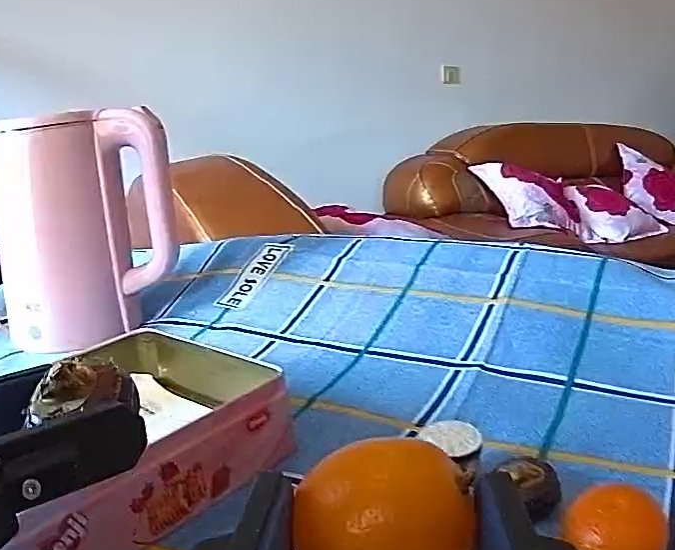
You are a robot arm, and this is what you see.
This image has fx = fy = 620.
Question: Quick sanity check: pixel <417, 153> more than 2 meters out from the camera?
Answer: yes

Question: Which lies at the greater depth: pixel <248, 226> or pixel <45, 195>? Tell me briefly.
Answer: Pixel <248, 226>.

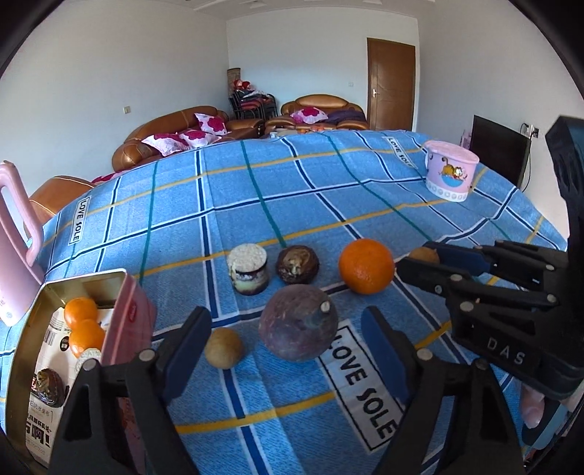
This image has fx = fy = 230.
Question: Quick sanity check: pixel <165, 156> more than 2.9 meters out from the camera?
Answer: no

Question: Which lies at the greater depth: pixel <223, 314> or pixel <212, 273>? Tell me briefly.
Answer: Pixel <212, 273>.

